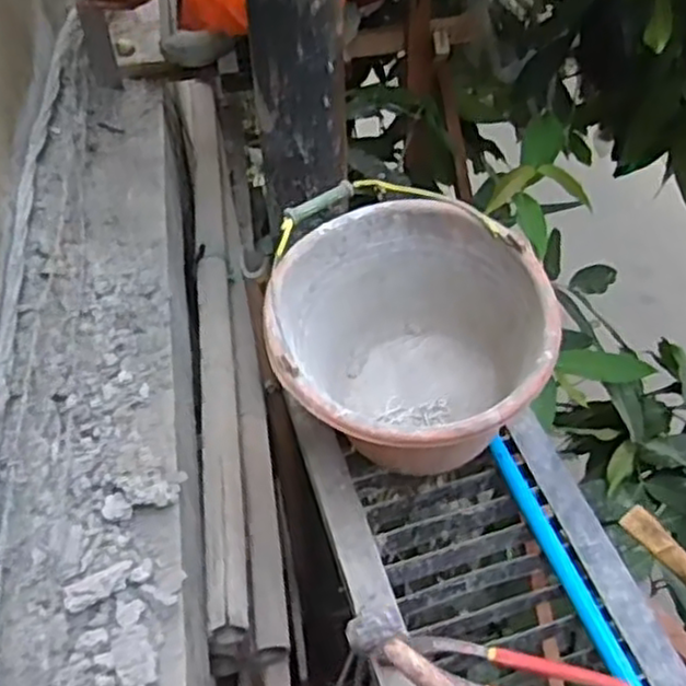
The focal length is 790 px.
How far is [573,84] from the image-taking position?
2.102m

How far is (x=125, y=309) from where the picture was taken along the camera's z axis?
1.168m

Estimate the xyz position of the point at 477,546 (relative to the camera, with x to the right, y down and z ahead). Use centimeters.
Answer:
(14.2, 20.7, 81.7)

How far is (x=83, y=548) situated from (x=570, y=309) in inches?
50.53

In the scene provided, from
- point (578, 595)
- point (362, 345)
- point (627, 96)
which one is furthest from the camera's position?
point (627, 96)

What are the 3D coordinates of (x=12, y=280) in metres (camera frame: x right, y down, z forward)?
(-0.440, -0.087, 1.100)

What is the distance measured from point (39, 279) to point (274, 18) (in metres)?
0.504

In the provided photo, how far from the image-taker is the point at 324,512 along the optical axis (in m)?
0.841

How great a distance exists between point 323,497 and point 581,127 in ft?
6.007

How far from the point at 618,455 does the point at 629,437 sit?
0.045 m

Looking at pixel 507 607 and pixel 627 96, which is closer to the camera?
pixel 507 607

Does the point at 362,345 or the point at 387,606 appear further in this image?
the point at 362,345

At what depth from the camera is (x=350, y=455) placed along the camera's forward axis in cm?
88.5

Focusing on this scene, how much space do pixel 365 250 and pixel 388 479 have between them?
255 mm

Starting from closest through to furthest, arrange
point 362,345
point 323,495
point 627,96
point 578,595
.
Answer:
point 578,595 < point 323,495 < point 362,345 < point 627,96

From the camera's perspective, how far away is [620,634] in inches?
28.90

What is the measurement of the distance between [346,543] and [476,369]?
25.6 centimetres

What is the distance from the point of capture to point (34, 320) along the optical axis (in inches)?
41.92

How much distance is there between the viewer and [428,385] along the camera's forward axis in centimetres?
92.5

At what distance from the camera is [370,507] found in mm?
830

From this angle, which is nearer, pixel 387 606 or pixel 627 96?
pixel 387 606

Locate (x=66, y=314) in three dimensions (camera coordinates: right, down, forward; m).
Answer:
(-0.371, -0.042, 1.107)

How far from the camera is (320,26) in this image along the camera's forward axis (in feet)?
2.901
